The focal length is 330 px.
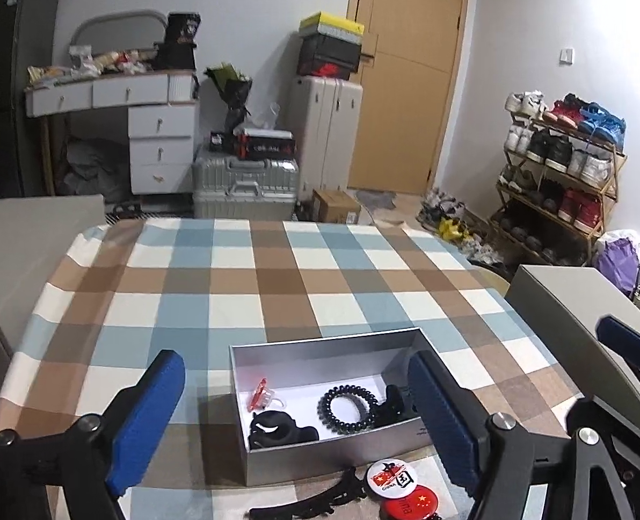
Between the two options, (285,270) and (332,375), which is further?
(285,270)

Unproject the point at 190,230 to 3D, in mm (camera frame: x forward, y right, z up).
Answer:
(541, -224, 53)

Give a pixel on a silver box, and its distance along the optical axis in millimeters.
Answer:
(295, 456), 191 millimeters

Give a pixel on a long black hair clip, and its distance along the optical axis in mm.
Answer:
(308,505), 191 mm

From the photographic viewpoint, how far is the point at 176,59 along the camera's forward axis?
1.282 m

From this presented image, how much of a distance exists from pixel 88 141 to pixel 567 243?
2.601m

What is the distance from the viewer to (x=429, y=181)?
2460mm

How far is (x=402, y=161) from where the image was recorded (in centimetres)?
233.4

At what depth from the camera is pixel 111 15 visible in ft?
4.014

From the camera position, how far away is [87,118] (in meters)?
1.521

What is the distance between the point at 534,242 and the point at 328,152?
3.708ft

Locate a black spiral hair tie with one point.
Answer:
[347,406]

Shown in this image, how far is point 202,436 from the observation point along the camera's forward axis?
233 millimetres

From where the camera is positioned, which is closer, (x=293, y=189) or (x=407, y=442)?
(x=407, y=442)

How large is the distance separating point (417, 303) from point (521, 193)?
4.524 ft

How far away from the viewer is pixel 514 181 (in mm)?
1464

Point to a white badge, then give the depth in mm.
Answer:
[390,477], 219 mm

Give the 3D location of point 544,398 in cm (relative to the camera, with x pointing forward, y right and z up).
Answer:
(31.9, 28.6, -16.9)

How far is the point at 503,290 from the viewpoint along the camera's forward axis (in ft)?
2.774

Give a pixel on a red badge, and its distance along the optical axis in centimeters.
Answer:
(411, 503), 19.5 centimeters

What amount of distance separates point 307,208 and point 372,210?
475 mm
